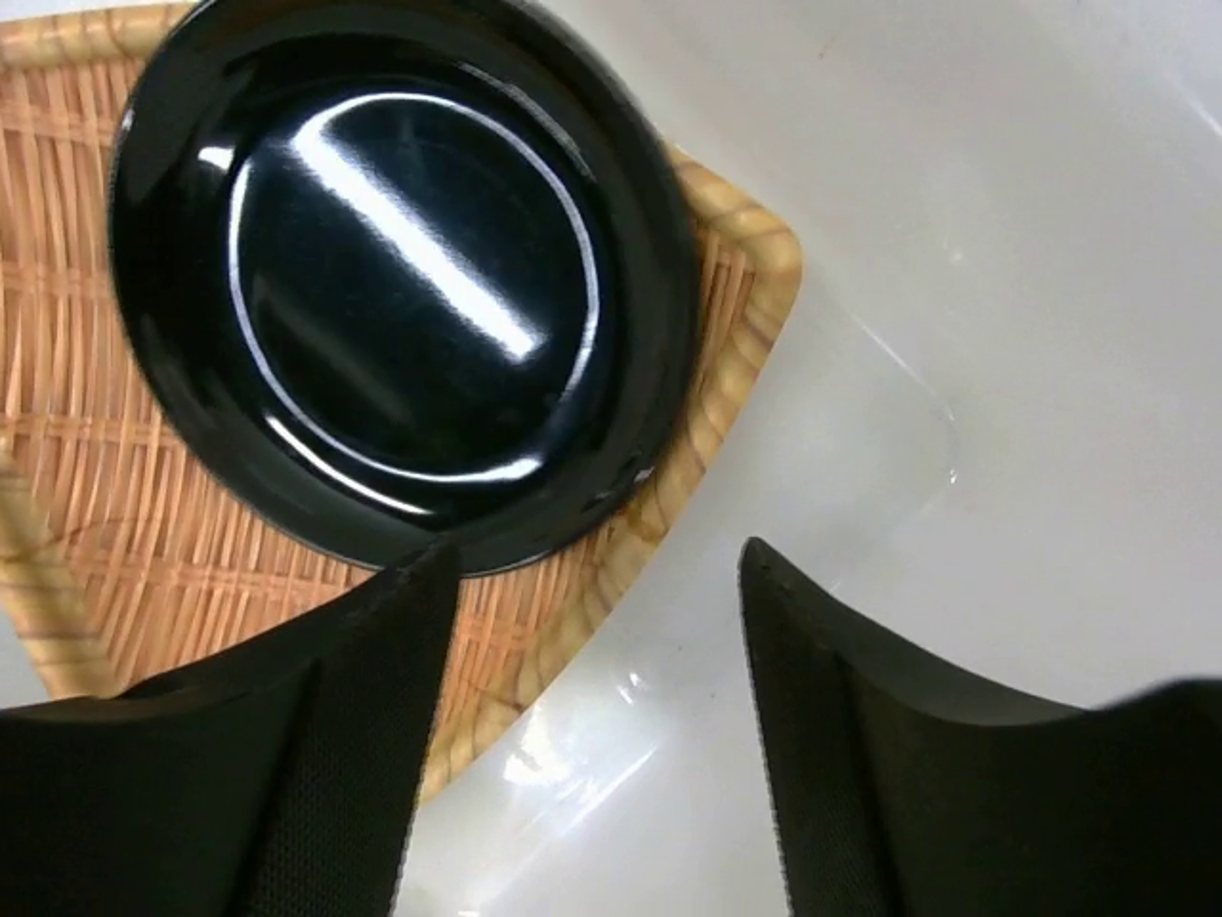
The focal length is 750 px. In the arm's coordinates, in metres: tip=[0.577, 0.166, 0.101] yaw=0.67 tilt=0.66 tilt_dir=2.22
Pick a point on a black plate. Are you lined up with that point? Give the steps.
Black plate: at (382, 268)
Spot straight below the gripper: (603, 494)
Gap right in the image ≈ -0.054 m
Gap up in the image ≈ 0.056 m
Image right, in the arm's axes = (cos(yaw), sin(yaw)) = (cos(0.67), sin(0.67)) = (0.784, 0.621)
Image up, in the arm's axes = (-sin(yaw), cos(yaw)) = (-0.621, 0.784)
Move = gap right × image right + gap up × image up = -0.054 × (0.784, 0.621) + 0.056 × (-0.621, 0.784) = (-0.077, 0.010) m
Target = tip + move = (0.577, 0.166) + (-0.077, 0.010) = (0.500, 0.176) m
Length of the move = √((-0.077)² + 0.010²) = 0.078 m
Lined up (within 0.02 m)? 0.078 ≥ 0.02, so no
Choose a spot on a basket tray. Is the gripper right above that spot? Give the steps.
Basket tray: at (115, 514)
Spot straight below the gripper: (603, 494)
Gap right in the image ≈ -0.138 m
Gap up in the image ≈ -0.010 m
Image right, in the arm's axes = (cos(yaw), sin(yaw)) = (cos(0.67), sin(0.67)) = (0.784, 0.621)
Image up, in the arm's axes = (-sin(yaw), cos(yaw)) = (-0.621, 0.784)
Move = gap right × image right + gap up × image up = -0.138 × (0.784, 0.621) + (-0.010) × (-0.621, 0.784) = (-0.102, -0.094) m
Target = tip + move = (0.577, 0.166) + (-0.102, -0.094) = (0.475, 0.072) m
Length of the move = √((-0.102)² + (-0.094)²) = 0.139 m
Lined up (within 0.02 m)? 0.139 ≥ 0.02, so no
